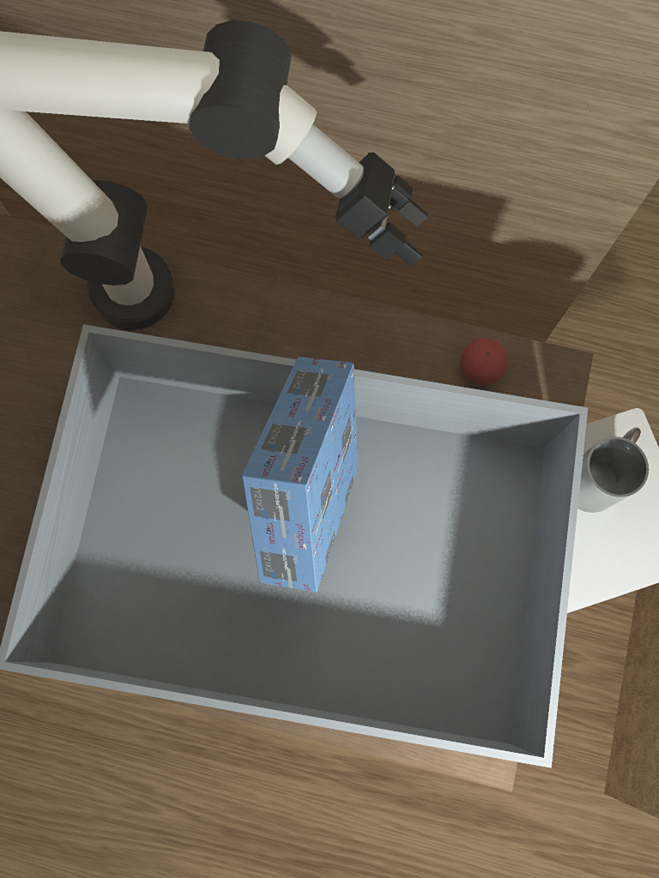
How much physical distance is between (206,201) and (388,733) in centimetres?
96.0

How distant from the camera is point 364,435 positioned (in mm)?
1190

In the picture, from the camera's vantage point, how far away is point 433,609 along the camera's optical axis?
44.66 inches

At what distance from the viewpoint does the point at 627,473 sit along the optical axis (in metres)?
1.135

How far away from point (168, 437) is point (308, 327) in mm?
245

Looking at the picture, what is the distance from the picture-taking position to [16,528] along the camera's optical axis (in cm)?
115.8

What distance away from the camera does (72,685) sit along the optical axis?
1.729 meters

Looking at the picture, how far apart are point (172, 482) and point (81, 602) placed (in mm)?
192

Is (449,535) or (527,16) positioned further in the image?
(449,535)

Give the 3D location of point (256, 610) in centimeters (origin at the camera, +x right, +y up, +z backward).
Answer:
(-9.4, -21.9, -113.2)

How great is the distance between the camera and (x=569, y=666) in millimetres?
1748

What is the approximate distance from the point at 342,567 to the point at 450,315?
72.9cm

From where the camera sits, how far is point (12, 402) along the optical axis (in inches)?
47.25

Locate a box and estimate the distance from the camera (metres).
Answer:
(303, 473), 0.839 metres

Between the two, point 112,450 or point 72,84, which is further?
point 112,450

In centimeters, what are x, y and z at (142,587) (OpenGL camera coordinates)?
(-24.1, -19.1, -113.7)

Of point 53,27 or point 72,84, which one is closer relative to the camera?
point 72,84

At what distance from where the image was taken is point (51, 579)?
41.74 inches
